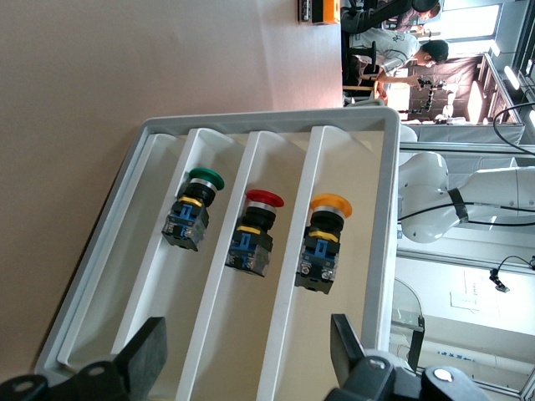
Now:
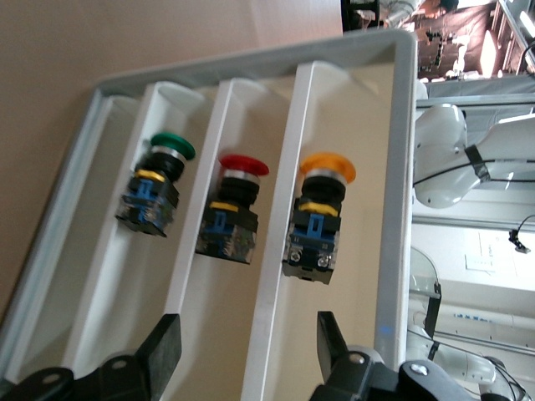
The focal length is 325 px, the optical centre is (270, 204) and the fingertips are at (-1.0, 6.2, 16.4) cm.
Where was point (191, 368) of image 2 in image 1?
[213, 359]
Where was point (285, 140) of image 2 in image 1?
[300, 183]
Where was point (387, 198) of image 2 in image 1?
[375, 231]
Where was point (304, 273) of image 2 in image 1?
[311, 284]
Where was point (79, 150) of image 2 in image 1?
[127, 176]
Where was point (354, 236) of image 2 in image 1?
[349, 259]
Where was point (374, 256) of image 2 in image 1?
[363, 275]
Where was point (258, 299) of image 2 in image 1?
[276, 301]
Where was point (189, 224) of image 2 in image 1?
[221, 241]
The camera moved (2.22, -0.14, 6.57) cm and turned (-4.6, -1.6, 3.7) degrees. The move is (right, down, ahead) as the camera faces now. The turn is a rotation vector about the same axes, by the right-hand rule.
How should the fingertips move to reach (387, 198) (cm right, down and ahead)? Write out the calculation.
Match in image 1: (375, 231)
Lens distortion: small
Without the rotation = (375, 231) rotated by (4.6, 1.6, -3.7) degrees = (386, 198)
Shift in x = 386 - 387 = -1 px, too small to triangulate
Depth by eye: about 17.0 cm
Right of the camera = (x - centre x) * depth / focal length = (387 - 270) * 17.0 / 325 = 6.1 cm
Down from the camera = (y - centre y) * depth / focal length = (198 - 204) * 17.0 / 325 = -0.3 cm
Offset = (right, down, depth) - fingertips = (6.1, -0.3, 17.0) - (-1.0, 6.2, 16.4) = (7.1, -6.5, 0.6) cm
Between the fingers? no
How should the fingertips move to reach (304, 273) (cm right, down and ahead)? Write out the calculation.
Match in image 1: (311, 284)
Lens distortion: small
Without the rotation = (311, 284) rotated by (4.6, 1.6, -3.7) degrees = (324, 254)
Shift in x = 324 - 304 = 20 px
Pixels from centre = 324 - 270 = 54 px
Depth = (focal length * move right - pixels from centre * move ahead) / shift = (325 * 2.22 - 54 * 6.57) / 20 = (721.5 - 354.78) / 20 = 366.72 / 20 = 18.3 cm
Right of the camera = (x - centre x) * depth / focal length = (304 - 270) * 18.3 / 325 = 1.9 cm
Down from the camera = (y - centre y) * depth / focal length = (273 - 204) * 18.3 / 325 = 3.9 cm
Offset = (right, down, depth) - fingertips = (1.9, 3.9, 18.3) - (-1.0, 6.2, 16.4) = (2.9, -2.3, 1.9) cm
Between the fingers? no
